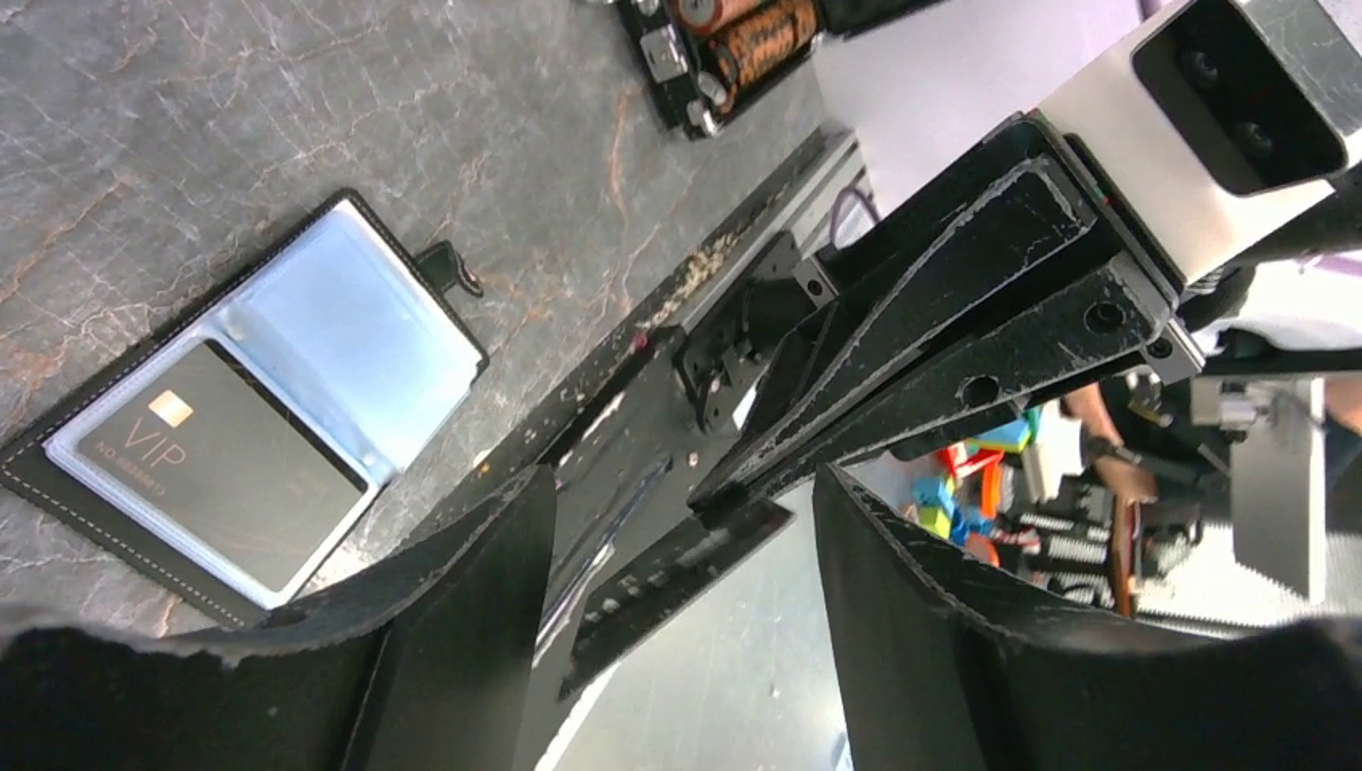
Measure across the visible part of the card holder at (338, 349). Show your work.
Physical size: about 15.5 cm
Edge pixels: (110, 550), (439, 294)
Size in pixels = sqrt((439 - 110)^2 + (550 - 294)^2) = 417 px
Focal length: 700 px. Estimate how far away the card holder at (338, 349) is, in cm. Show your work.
Distance from the camera = focal length * physical size / size in pixels = 700 * 15.5 / 417 = 26.0 cm
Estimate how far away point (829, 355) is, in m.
0.21
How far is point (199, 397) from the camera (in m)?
0.24
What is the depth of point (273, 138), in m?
0.27
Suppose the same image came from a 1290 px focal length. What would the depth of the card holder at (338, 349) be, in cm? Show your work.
Distance from the camera = focal length * physical size / size in pixels = 1290 * 15.5 / 417 = 47.9 cm
